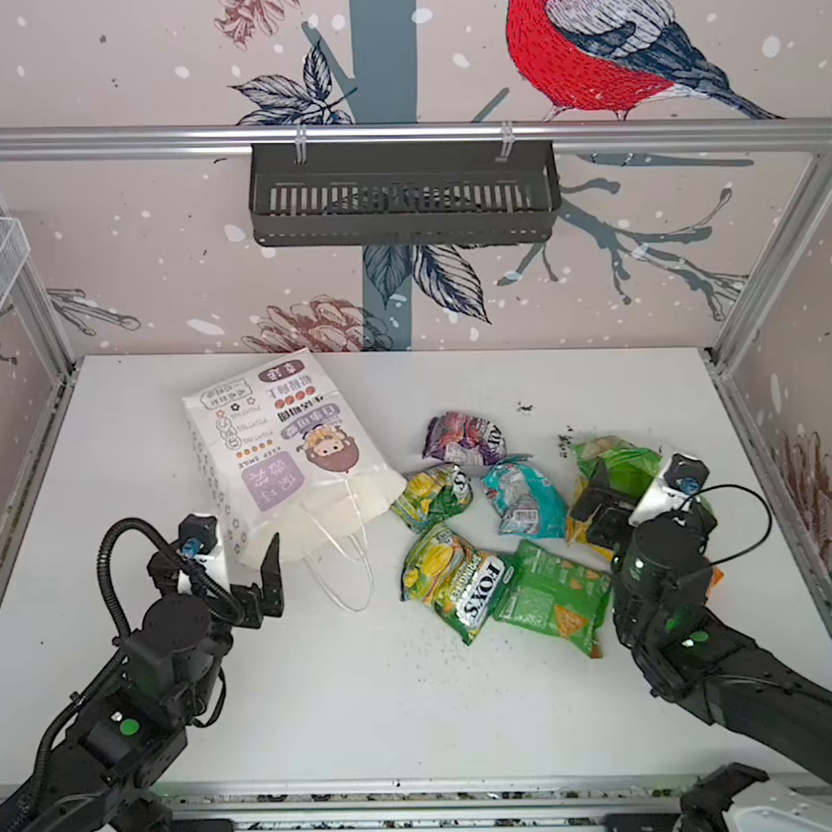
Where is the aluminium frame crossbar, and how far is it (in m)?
(499, 141), 0.917 m
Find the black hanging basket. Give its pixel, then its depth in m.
(295, 198), 0.950 m
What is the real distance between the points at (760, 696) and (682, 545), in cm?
13.1
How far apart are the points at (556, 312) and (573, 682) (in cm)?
62.0
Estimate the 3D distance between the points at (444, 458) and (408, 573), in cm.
20.4
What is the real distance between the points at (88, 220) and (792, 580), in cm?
115.0
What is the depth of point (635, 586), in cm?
64.2
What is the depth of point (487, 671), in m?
0.880
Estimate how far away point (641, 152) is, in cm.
99.2
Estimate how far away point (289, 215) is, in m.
0.938
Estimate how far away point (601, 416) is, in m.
1.151
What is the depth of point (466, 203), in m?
1.067
